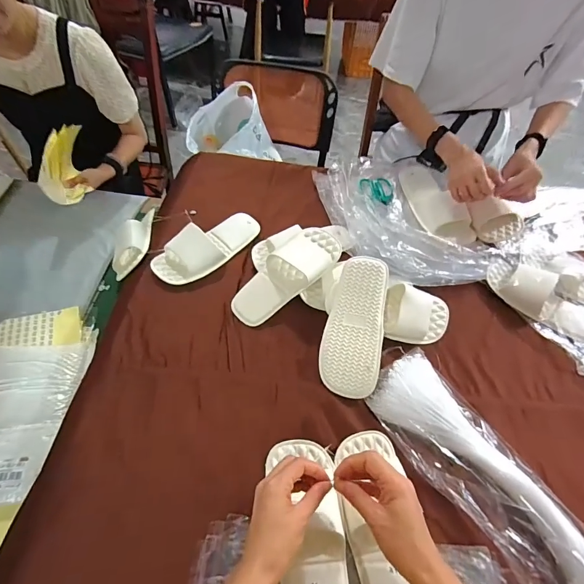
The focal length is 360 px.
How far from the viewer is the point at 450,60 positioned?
0.78m

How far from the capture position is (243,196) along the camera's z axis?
0.90 metres

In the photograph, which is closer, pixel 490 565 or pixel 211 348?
pixel 490 565

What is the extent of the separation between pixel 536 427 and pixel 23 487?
821 mm

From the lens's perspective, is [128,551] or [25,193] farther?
[25,193]

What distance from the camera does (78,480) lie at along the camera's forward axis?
514 mm

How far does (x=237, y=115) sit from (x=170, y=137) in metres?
1.11

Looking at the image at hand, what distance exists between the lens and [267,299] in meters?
0.67

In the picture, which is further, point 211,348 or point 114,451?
point 211,348

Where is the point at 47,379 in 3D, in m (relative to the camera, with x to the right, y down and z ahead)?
(-0.446, 0.160, 0.653)

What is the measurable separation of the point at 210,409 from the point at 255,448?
0.315 feet

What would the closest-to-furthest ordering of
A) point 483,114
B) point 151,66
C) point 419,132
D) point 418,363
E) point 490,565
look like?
point 490,565, point 418,363, point 419,132, point 483,114, point 151,66

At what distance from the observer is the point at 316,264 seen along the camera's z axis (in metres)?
0.66

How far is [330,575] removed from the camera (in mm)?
446

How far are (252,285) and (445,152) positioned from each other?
0.52 meters

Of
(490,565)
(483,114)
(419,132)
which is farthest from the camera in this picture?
(483,114)

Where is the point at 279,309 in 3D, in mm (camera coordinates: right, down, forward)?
(-24, 33, 674)

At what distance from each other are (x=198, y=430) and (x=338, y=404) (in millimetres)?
229

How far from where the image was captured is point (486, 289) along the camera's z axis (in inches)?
29.13

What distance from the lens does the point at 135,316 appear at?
670 millimetres

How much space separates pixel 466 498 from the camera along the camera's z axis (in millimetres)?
511

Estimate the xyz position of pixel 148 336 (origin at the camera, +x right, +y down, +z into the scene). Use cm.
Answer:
(-25.9, 8.0, 64.7)

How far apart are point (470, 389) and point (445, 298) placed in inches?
7.09
